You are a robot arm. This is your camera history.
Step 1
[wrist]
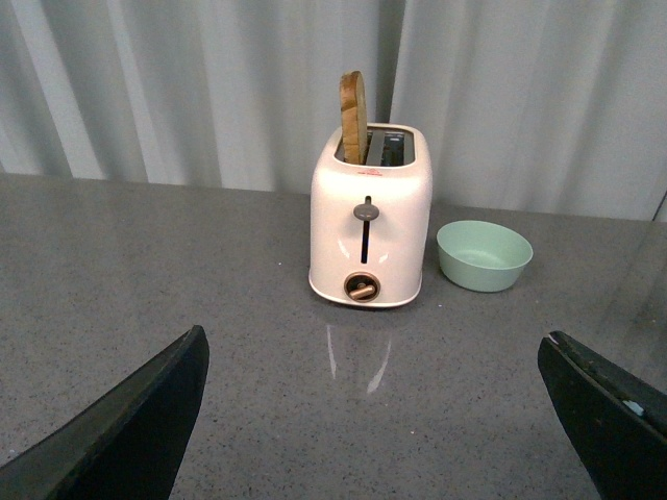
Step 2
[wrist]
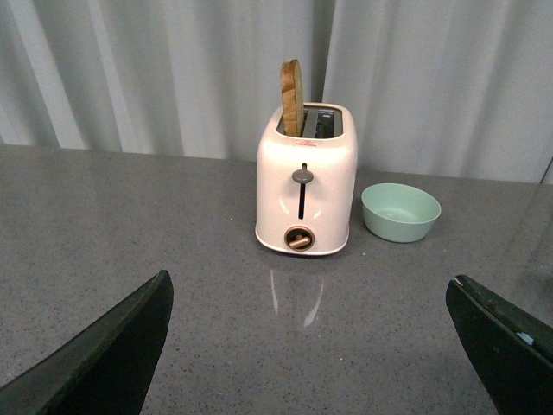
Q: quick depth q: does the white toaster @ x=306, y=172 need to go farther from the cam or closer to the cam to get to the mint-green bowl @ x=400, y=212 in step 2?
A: farther
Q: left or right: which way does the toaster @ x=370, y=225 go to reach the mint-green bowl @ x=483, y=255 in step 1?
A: right
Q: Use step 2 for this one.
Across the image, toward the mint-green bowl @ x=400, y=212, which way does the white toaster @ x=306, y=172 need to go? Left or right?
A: right
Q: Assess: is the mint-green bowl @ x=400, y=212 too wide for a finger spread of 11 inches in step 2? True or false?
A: false
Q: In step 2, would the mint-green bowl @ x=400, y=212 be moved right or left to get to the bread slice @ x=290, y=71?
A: left
